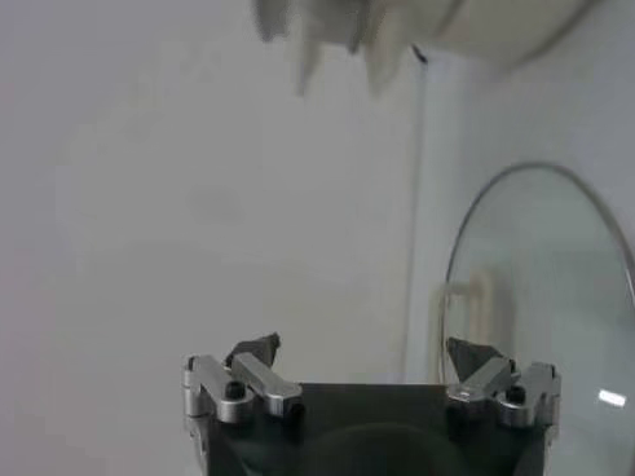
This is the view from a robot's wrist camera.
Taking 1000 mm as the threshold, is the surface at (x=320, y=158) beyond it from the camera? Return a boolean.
False

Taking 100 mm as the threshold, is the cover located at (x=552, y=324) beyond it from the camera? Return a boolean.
True

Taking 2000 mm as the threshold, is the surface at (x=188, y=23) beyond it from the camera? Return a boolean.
False

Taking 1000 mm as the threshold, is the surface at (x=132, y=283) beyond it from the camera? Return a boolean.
False

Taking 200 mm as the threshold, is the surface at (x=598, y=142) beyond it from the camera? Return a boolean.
True

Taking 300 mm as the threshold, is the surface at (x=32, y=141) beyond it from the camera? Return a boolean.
True

